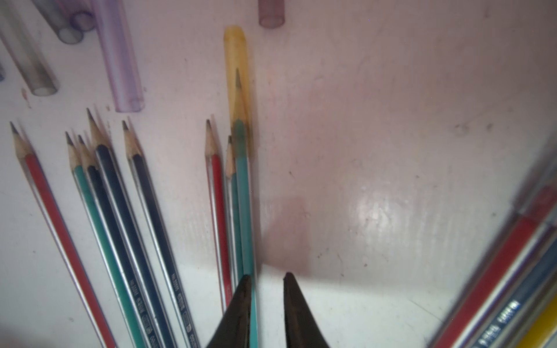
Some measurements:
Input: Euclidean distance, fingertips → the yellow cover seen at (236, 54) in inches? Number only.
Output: 3.9
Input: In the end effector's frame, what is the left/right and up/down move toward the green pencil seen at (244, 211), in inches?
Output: left: 0.5, then up: 1.1
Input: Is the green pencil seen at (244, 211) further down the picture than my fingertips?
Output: no
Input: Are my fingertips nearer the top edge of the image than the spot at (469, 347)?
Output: yes
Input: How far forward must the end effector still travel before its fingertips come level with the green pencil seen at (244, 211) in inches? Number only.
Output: 0.8
